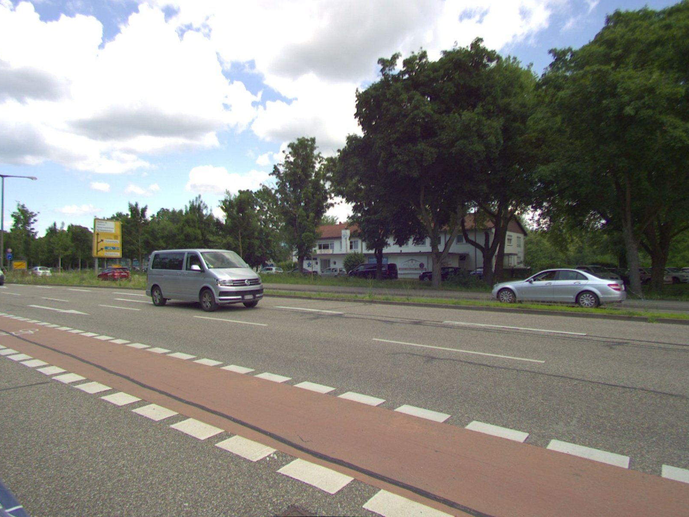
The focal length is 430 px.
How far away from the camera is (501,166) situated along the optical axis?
78.2 ft

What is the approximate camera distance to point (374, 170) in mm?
25732

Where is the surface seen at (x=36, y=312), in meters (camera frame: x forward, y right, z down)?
(13.52, -10.10, 1.71)

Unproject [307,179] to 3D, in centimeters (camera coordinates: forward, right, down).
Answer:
(4715, -408, -841)

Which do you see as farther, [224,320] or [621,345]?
[224,320]

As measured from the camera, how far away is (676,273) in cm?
3538

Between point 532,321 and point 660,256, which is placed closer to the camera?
point 532,321

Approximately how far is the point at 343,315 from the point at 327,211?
32.7m

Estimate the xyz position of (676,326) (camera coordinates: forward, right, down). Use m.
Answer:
(9.98, 7.33, 1.47)

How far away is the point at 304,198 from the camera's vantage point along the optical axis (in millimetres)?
41282

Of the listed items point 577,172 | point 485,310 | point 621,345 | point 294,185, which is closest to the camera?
point 621,345

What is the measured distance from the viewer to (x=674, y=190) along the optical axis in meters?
20.6

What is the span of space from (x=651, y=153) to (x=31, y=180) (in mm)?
49796

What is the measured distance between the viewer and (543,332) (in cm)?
910

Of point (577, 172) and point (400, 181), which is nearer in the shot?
point (577, 172)

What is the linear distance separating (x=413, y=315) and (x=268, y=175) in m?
37.7

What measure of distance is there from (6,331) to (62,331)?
147 cm

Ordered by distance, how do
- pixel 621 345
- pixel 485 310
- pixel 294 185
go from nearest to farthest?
pixel 621 345, pixel 485 310, pixel 294 185

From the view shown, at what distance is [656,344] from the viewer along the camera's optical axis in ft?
25.6

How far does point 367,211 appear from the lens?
116 ft

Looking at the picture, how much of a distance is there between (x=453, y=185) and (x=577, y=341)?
17181mm

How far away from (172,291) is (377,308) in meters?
6.87

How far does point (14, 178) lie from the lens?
133 feet
